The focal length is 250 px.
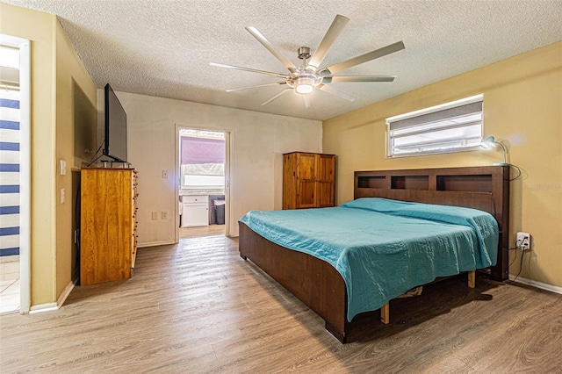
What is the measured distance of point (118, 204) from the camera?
8.49 ft

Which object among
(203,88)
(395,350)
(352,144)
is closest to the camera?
(395,350)

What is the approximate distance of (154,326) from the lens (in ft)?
5.92

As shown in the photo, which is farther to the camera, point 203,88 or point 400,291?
point 203,88

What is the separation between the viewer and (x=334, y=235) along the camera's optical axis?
6.47 ft

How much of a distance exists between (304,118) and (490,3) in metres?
3.62

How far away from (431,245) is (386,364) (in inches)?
38.4

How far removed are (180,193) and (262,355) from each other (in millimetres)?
4817

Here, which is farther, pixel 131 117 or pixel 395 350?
pixel 131 117

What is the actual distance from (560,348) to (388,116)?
332 centimetres

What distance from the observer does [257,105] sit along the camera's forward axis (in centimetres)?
447

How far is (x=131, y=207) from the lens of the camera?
8.64 feet

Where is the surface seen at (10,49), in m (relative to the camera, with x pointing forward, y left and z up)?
(2.07, 2.27, 1.16)

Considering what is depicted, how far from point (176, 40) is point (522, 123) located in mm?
3688

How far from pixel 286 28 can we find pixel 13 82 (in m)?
3.45

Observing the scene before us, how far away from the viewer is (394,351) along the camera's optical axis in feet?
5.06

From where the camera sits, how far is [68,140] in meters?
2.32

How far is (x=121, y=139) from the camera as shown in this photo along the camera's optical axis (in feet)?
10.3

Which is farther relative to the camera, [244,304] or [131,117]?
[131,117]

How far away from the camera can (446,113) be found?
11.0 ft

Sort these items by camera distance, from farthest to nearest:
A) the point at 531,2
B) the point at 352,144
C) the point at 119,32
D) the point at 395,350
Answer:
the point at 352,144, the point at 119,32, the point at 531,2, the point at 395,350

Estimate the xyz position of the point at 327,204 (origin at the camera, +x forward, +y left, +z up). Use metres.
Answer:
(5.05, -0.95, -0.37)

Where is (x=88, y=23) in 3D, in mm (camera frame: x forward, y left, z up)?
(2172, 1702, 1446)
